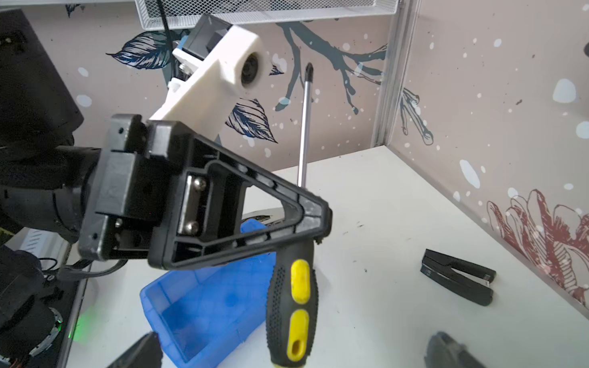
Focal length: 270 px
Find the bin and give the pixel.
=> column 203, row 309
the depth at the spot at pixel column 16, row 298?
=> Depth: 31.0 centimetres.
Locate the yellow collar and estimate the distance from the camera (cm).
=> I can't see the yellow collar here.
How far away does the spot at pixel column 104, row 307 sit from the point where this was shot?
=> 41.6 centimetres from the camera.
